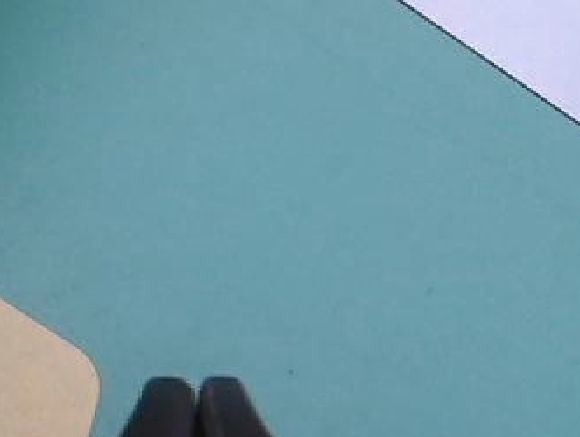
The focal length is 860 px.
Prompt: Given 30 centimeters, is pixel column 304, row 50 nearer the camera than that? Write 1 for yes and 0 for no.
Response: 0

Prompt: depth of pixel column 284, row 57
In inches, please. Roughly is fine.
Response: ~18 inches

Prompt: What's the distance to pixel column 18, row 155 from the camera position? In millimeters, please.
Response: ~378 millimeters

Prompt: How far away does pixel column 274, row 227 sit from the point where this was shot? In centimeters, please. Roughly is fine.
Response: ~42 centimeters

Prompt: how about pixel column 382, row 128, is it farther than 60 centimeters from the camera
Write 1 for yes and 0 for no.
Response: 0

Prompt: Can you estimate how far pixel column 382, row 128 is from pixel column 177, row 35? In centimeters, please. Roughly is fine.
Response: ~12 centimeters

